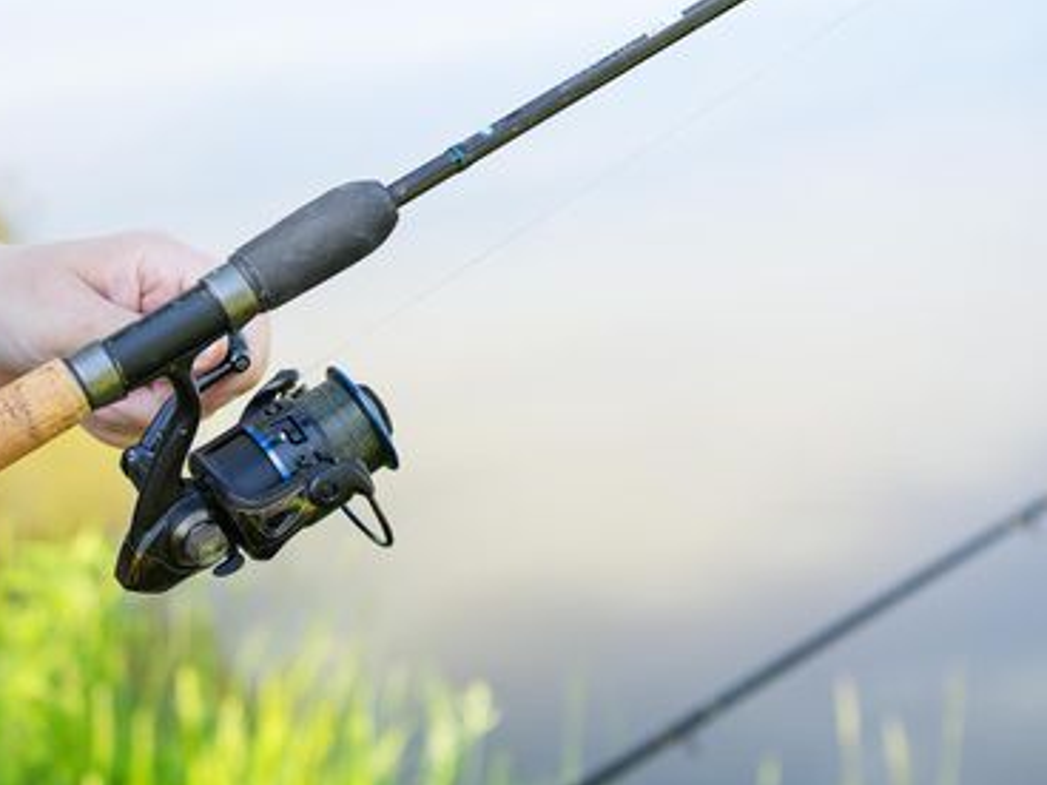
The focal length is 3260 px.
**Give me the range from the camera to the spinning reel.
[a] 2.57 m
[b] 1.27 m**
[b] 1.27 m

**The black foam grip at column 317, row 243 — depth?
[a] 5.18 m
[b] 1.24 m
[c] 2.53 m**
[b] 1.24 m

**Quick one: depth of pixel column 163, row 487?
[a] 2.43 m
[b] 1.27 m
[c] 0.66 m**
[b] 1.27 m

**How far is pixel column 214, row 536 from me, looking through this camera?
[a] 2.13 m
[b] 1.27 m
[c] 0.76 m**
[b] 1.27 m

